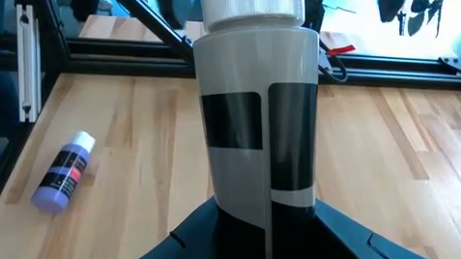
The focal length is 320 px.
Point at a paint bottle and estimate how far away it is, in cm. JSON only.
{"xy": [50, 198], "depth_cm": 32.1}
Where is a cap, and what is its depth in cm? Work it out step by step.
Location: (231, 1)
Edge pixels: (202, 7), (303, 7)
Span in pixels = 303 − 202 = 101 px
Physical span ≈ 2.5 cm
Depth = focal length × physical span ÷ span in pixels = 320 × 2.5 ÷ 101 = 7.9 cm
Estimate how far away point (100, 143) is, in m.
0.41
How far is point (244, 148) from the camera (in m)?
0.08
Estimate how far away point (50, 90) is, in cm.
46.5
